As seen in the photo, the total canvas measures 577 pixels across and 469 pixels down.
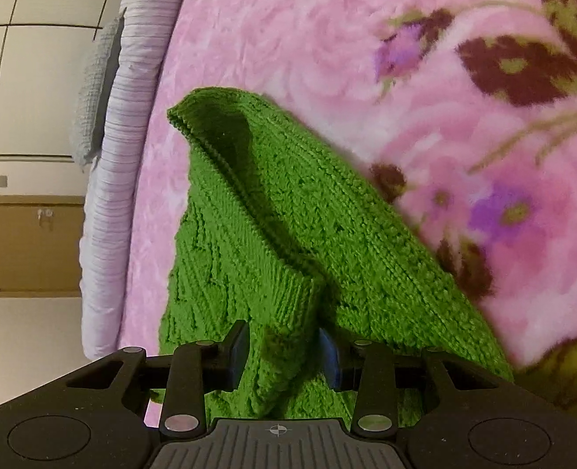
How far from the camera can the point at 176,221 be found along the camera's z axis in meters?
0.42

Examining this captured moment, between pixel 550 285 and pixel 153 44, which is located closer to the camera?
pixel 550 285

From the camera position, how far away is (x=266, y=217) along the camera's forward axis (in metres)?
0.17

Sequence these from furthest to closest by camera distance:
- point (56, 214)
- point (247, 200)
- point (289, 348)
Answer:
point (56, 214) > point (247, 200) > point (289, 348)

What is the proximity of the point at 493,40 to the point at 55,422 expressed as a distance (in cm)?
17.2

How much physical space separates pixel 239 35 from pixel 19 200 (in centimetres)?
193.2

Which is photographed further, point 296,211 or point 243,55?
point 243,55

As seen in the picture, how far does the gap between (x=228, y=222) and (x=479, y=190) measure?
0.14m

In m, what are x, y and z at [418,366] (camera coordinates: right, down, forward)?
(0.036, 0.036, 0.081)

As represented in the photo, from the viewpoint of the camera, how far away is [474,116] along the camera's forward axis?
0.336 feet

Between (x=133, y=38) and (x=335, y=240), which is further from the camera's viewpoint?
(x=133, y=38)

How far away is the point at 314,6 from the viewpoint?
184 mm

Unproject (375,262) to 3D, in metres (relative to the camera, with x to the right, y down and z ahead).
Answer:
(0.032, 0.010, 0.118)

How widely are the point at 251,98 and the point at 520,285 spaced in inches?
7.59

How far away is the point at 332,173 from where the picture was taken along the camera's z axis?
5.66 inches

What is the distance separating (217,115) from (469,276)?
0.593 feet

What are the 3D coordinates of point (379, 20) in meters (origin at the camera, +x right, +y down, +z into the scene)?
(0.048, -0.111, 0.139)

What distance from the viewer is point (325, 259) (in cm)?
13.8

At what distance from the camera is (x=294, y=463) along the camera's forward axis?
0.04 meters

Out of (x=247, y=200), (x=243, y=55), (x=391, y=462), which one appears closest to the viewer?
(x=391, y=462)

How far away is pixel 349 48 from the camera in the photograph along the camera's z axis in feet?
0.52

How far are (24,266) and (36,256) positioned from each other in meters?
0.12

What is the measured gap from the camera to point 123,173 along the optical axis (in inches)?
26.88
